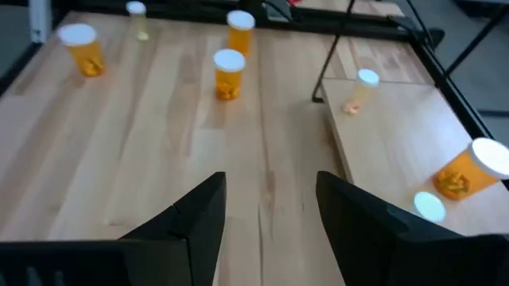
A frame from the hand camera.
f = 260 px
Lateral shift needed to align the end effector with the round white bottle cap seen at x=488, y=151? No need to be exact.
right by 223 mm

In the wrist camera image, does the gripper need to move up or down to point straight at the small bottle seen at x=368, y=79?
up

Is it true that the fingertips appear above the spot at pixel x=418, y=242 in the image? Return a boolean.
true

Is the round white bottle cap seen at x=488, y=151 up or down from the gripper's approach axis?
down

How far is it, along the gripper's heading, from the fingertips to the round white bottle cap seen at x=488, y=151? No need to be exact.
about 139 mm

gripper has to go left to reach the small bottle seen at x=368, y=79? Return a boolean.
false

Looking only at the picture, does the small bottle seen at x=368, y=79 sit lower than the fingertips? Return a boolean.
false

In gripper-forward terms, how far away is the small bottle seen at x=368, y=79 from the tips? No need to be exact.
about 222 mm

